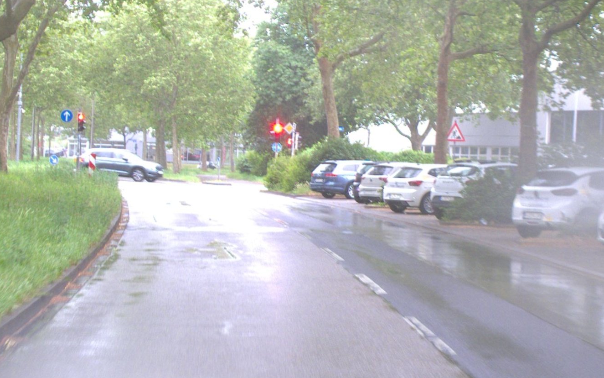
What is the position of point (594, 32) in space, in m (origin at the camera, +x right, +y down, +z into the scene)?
(8.15, -4.33, 43.50)

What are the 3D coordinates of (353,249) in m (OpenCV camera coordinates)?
(0.78, 0.90, 23.71)

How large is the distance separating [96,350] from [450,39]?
1705 inches

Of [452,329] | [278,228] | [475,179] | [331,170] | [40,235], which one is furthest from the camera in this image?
[331,170]

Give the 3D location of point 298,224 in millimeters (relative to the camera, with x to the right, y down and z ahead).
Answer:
(-73, 672, 29882)

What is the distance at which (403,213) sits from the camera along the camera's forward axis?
45.0m

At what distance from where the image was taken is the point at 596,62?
42.8 m

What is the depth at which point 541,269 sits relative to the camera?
99.8 ft

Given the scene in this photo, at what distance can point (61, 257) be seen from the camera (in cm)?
1696

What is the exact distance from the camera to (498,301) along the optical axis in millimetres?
16548

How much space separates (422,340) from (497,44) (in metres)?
41.4

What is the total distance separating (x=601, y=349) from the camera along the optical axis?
42.5 ft

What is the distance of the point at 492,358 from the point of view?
1190cm

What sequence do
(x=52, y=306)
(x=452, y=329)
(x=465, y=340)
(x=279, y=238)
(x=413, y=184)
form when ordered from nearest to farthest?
(x=465, y=340), (x=452, y=329), (x=52, y=306), (x=279, y=238), (x=413, y=184)

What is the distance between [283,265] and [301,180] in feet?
139

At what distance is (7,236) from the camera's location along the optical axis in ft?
61.6

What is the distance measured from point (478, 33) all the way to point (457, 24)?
319 centimetres

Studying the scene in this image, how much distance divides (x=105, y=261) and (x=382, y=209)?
30.2 m

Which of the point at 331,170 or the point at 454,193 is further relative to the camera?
the point at 331,170

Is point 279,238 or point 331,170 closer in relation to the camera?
point 279,238

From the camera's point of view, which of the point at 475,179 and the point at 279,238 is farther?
the point at 475,179

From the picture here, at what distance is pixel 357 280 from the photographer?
18638 millimetres

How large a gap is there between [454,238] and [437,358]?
2779 centimetres
